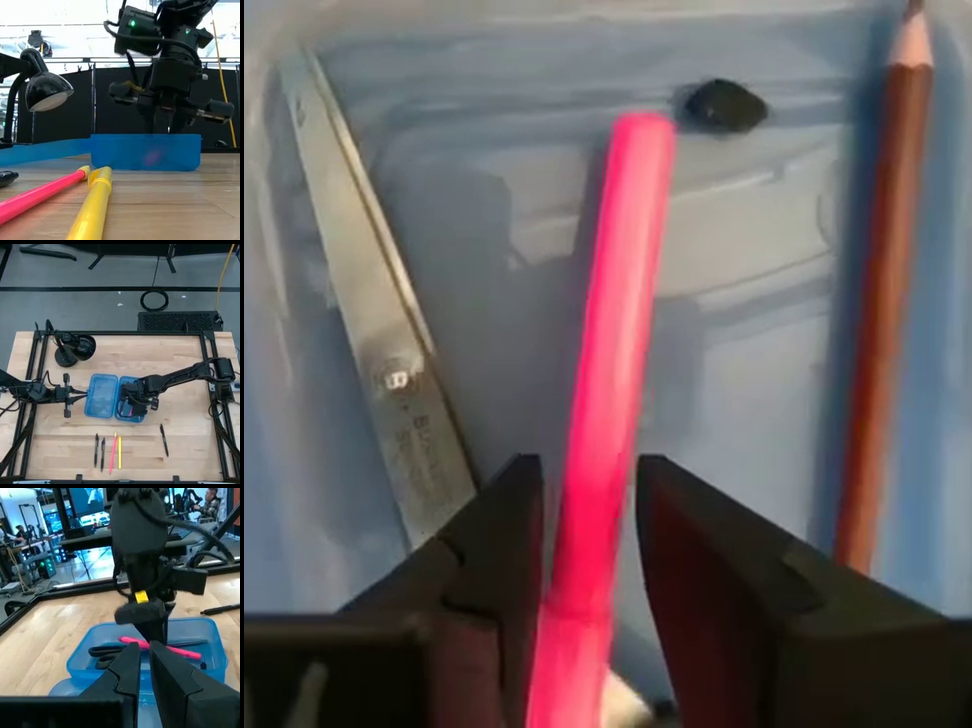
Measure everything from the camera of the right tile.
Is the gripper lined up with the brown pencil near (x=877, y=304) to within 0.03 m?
No

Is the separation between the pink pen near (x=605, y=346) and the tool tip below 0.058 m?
Yes

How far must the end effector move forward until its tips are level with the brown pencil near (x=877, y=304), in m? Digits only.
0.014

